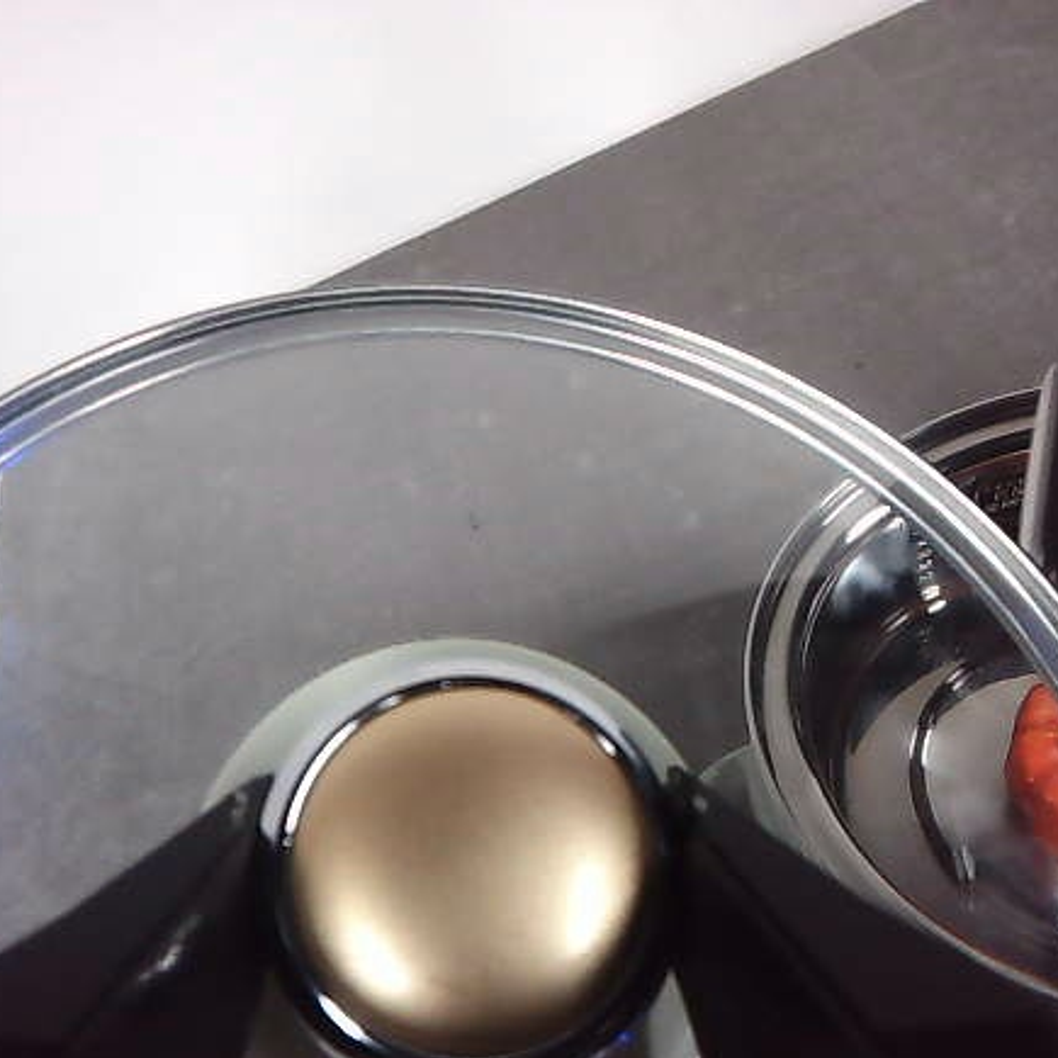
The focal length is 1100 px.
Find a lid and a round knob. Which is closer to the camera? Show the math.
Lid: at (259, 521), depth ≈ 73.6 cm
Round knob: at (475, 840), depth ≈ 10.8 cm
Compare the depths: 10.8 < 73.6
Answer: round knob
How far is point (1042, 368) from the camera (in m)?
0.585
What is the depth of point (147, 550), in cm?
76.0
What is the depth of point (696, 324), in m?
0.692
